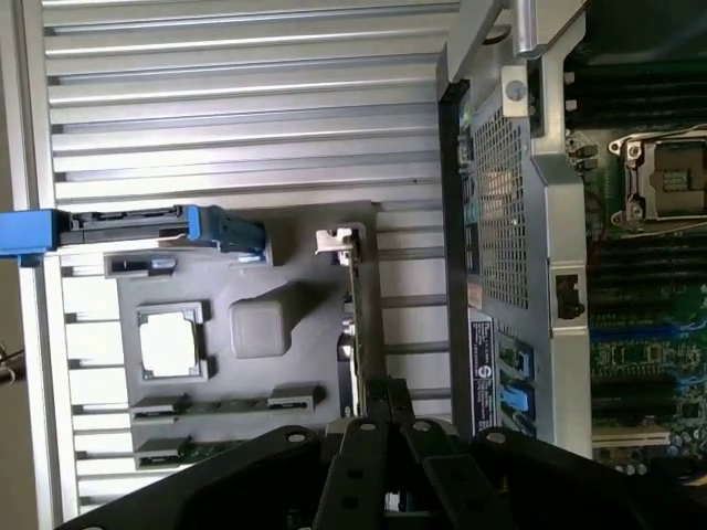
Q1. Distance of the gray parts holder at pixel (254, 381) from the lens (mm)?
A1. 356 mm.

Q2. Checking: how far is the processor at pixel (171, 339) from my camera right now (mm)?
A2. 344 mm.

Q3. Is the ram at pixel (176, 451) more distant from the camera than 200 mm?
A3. Yes.

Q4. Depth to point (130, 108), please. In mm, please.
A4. 361 mm.

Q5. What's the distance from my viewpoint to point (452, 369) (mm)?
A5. 347 mm.

